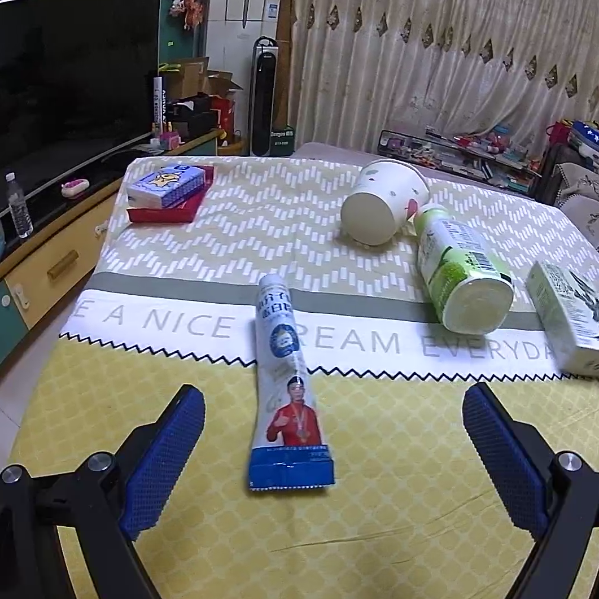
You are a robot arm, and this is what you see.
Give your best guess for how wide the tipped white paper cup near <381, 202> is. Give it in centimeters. Around 6.3cm.
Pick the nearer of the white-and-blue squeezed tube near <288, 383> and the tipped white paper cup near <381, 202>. The white-and-blue squeezed tube.
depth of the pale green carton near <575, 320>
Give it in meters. Around 0.224m.
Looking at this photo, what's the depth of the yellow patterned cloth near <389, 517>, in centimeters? Around 13.9cm.
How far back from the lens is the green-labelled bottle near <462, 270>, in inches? Around 8.3in.
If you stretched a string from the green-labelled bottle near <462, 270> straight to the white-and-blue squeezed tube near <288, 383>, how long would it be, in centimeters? Around 12.9cm.
